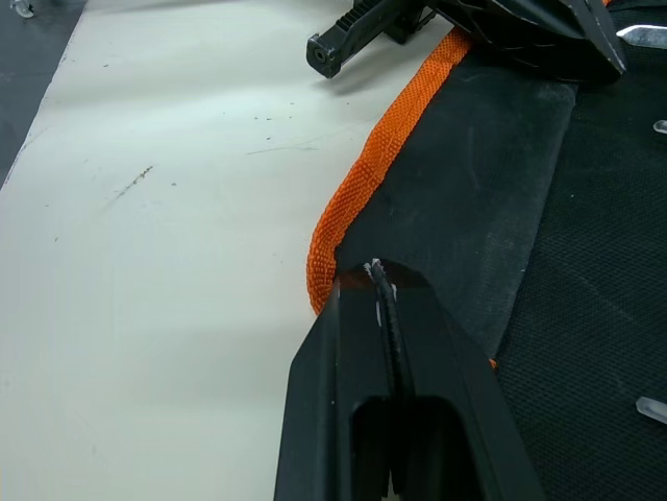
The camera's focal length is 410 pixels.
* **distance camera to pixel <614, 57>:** 0.127 metres
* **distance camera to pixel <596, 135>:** 0.125 metres
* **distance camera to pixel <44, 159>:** 0.148 metres
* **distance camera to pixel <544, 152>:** 0.124 metres
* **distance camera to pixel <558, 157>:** 0.123 metres
